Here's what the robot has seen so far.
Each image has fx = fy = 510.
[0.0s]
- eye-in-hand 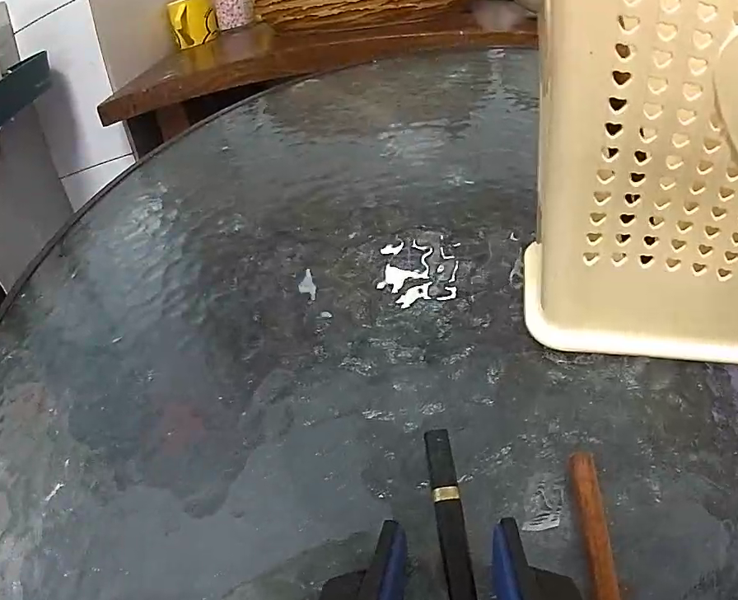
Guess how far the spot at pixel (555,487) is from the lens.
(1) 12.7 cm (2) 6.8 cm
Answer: (1) 12.7 cm
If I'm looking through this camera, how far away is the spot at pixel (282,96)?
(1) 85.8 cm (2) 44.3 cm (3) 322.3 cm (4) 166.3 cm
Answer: (2) 44.3 cm
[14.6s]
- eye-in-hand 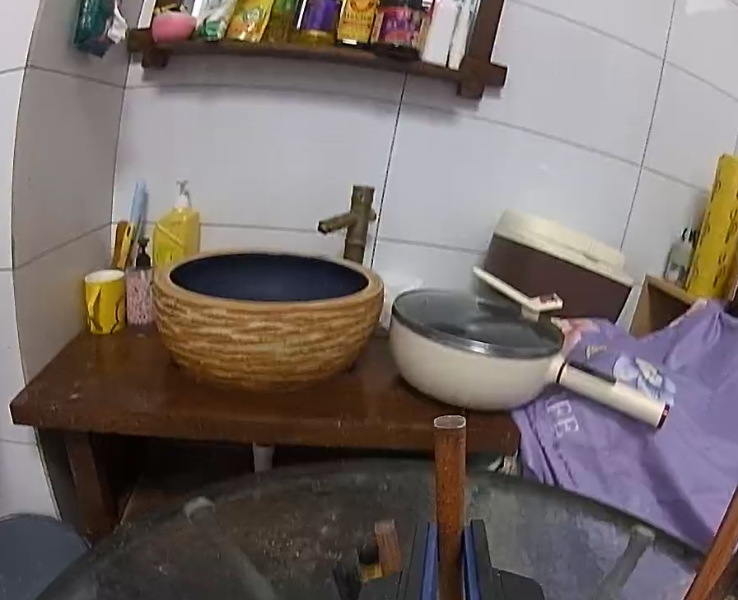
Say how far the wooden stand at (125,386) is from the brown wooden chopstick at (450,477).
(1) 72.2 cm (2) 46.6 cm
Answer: (1) 72.2 cm
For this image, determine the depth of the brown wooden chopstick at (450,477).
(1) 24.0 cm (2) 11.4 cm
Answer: (2) 11.4 cm
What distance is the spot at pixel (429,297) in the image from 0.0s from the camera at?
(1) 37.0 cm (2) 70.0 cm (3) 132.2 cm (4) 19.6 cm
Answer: (4) 19.6 cm
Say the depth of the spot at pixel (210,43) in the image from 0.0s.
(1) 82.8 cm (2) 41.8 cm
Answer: (1) 82.8 cm
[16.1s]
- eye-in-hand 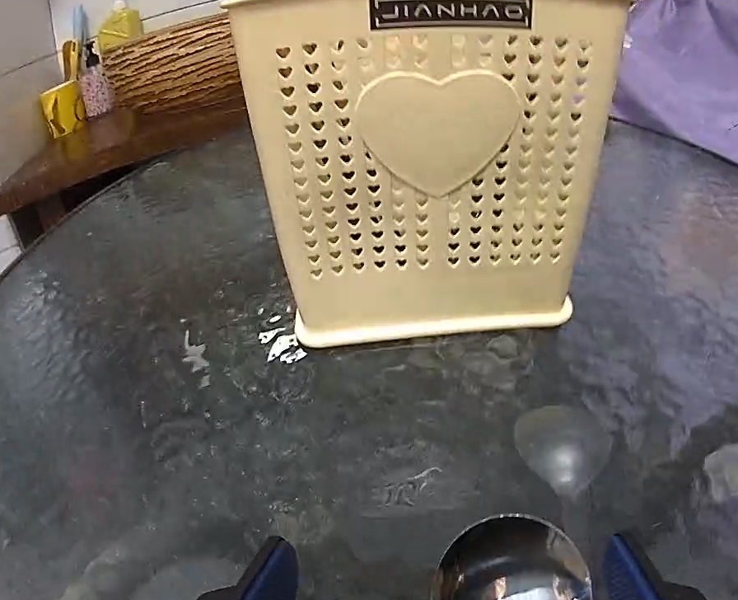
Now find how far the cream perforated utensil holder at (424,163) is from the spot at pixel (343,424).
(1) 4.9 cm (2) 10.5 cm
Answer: (2) 10.5 cm
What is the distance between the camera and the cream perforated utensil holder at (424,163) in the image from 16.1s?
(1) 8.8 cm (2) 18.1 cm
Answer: (2) 18.1 cm
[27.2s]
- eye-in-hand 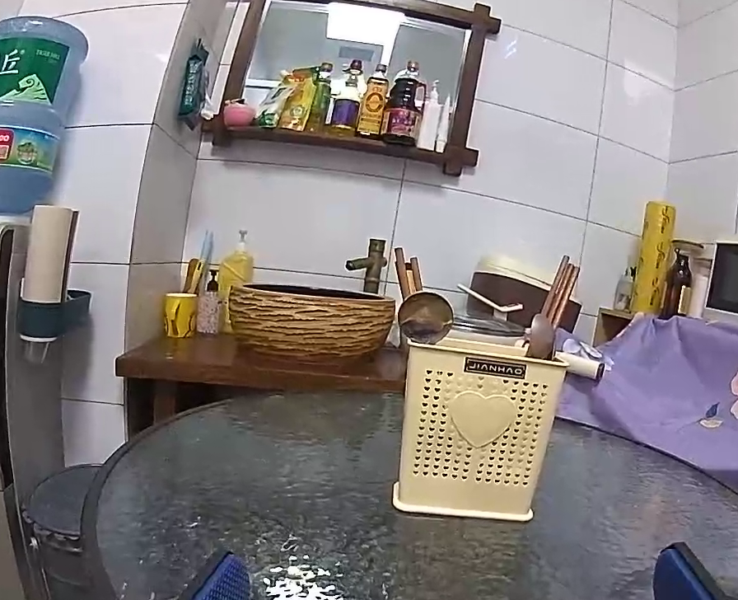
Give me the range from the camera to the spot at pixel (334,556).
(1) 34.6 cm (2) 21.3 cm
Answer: (1) 34.6 cm
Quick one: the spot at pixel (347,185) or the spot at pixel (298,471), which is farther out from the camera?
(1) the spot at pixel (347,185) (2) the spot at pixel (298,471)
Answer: (1) the spot at pixel (347,185)
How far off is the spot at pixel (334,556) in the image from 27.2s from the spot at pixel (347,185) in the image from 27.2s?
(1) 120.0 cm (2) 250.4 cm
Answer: (1) 120.0 cm
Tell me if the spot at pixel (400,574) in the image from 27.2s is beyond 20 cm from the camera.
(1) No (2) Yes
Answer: (2) Yes
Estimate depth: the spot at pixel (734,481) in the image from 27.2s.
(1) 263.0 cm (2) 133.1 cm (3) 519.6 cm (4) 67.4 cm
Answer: (4) 67.4 cm
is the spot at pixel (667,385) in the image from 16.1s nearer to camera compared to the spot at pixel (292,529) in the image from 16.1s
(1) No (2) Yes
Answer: (1) No
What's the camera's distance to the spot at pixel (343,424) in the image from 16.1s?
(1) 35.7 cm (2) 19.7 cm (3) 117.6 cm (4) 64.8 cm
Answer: (2) 19.7 cm
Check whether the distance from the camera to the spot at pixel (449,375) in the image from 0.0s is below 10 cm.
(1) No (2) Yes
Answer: (1) No
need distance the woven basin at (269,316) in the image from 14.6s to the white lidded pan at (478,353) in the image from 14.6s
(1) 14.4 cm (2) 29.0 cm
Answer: (2) 29.0 cm
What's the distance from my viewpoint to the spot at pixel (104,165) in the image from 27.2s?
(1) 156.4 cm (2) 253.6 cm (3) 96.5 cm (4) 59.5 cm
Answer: (3) 96.5 cm
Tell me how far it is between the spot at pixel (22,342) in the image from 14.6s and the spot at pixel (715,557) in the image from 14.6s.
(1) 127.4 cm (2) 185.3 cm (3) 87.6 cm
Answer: (3) 87.6 cm
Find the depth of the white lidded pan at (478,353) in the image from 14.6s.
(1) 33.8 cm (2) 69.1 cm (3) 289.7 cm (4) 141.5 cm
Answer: (2) 69.1 cm
